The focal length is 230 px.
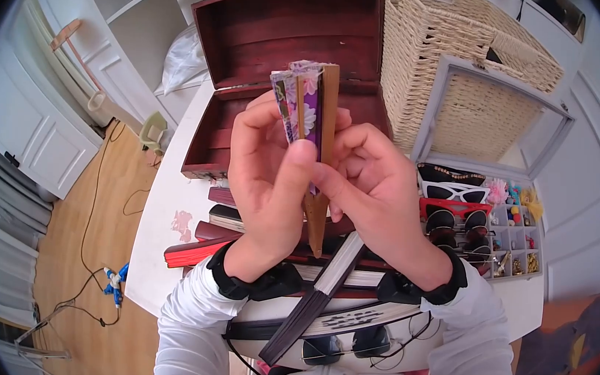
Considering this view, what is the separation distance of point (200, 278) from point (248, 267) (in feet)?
0.23

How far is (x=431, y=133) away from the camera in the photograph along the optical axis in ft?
0.97

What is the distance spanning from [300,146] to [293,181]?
0.02 meters

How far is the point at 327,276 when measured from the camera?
10.99 inches

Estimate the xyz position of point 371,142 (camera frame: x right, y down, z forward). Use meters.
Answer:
(0.051, -0.032, 0.156)

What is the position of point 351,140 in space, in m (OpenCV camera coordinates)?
(0.038, -0.034, 0.160)

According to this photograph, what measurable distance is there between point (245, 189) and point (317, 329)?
245mm

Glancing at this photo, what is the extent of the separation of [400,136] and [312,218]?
0.26 meters

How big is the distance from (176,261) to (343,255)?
0.28 meters

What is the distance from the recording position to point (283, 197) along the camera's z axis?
132 mm

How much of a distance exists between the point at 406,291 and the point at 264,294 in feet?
0.54

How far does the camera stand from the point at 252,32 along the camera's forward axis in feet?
1.38

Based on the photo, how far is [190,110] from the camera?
0.55 meters

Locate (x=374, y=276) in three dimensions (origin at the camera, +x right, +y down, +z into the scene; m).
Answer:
(0.105, 0.126, 0.290)

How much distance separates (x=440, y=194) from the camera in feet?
1.10

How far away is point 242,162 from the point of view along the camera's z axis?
141 mm

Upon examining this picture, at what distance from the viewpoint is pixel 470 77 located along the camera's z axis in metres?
0.22

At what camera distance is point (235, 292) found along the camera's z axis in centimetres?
20.3
